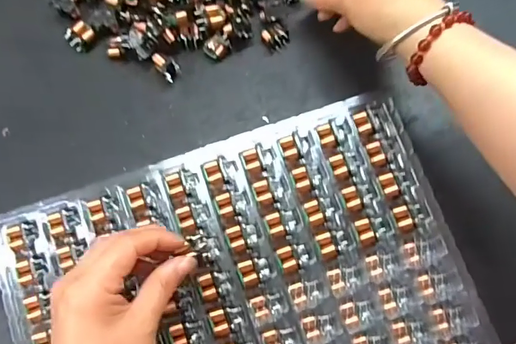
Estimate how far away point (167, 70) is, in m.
0.359
